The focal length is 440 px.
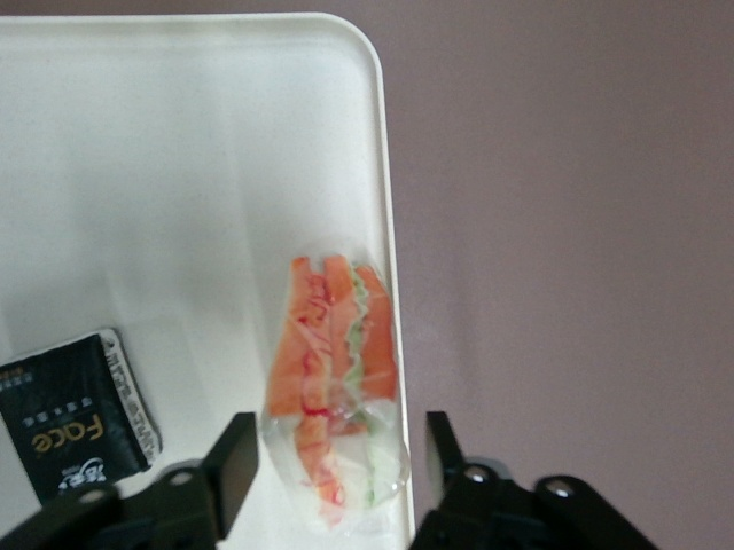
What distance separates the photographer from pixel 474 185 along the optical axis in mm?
258

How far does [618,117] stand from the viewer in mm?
267

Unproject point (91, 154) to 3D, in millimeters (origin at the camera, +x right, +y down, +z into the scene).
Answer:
(-149, -65, 232)

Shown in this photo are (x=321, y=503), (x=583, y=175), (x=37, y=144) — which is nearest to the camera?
(x=321, y=503)

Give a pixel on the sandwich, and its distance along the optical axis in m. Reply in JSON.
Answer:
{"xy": [335, 378], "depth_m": 0.173}

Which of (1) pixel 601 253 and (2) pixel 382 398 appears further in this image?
(1) pixel 601 253

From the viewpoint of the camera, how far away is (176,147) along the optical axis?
0.237m

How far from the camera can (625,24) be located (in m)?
0.265

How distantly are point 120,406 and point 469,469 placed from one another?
0.602 feet

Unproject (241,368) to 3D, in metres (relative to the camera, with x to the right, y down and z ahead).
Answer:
(-0.072, 0.051, 0.244)

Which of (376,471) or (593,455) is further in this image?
(593,455)

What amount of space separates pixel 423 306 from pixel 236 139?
0.140 metres

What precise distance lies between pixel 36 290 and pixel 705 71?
409 millimetres

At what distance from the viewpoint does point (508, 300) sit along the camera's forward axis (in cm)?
26.2

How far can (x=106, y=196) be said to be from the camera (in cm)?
23.3

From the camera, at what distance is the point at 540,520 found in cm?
9.4

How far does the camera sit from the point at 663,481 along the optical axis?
27.9cm

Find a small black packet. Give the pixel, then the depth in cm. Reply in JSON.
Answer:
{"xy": [76, 418], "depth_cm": 20.8}

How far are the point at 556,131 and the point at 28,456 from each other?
0.327 meters
